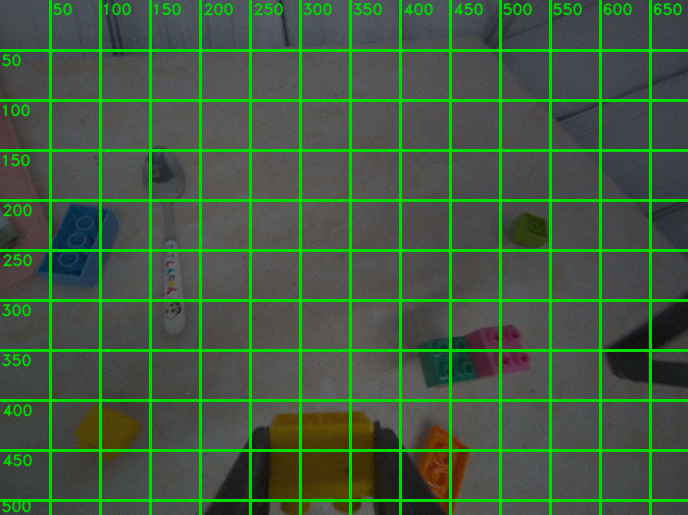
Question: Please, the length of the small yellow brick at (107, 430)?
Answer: 0.039 m

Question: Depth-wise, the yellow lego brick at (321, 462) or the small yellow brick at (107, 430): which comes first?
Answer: the yellow lego brick

